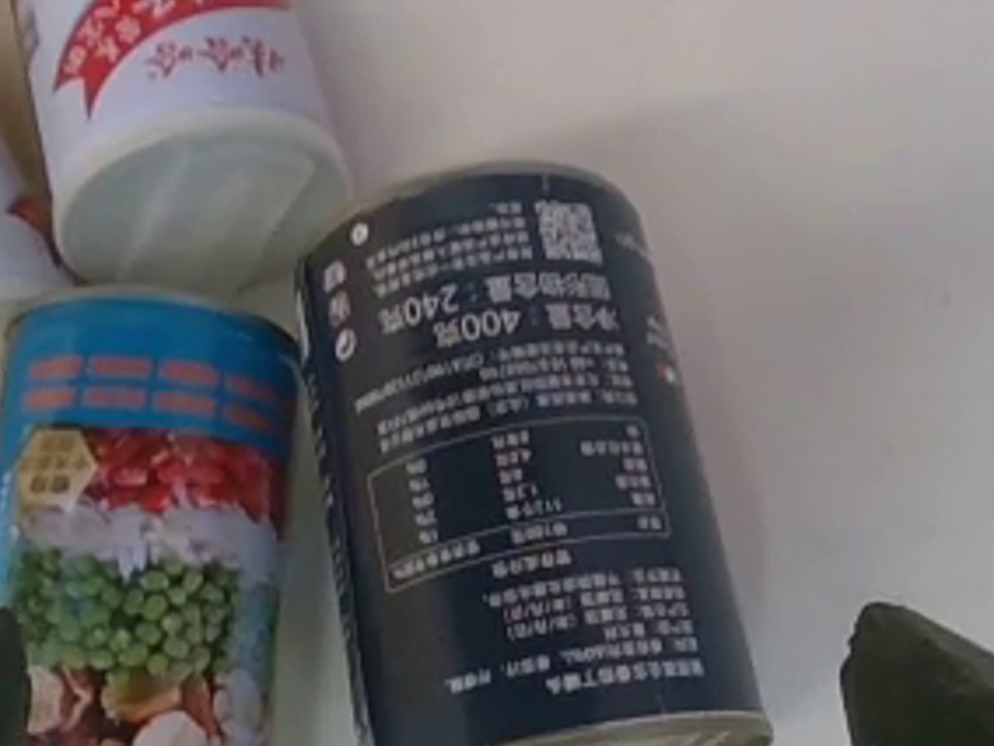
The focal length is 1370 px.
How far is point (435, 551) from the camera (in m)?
0.228
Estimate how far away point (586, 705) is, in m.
0.215
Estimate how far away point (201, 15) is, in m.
0.289
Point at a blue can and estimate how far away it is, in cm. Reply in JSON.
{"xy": [131, 660], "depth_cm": 24.9}
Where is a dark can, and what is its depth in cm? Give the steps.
Location: (526, 488)
Edges: (328, 527), (698, 449)
Apparent span = √((698 - 328)² + (527 - 449)²) = 378 px
Real span ≈ 6.7 cm
Distance = focal length · real span / apparent span = 1370 · 6.7 / 378 = 24.3 cm
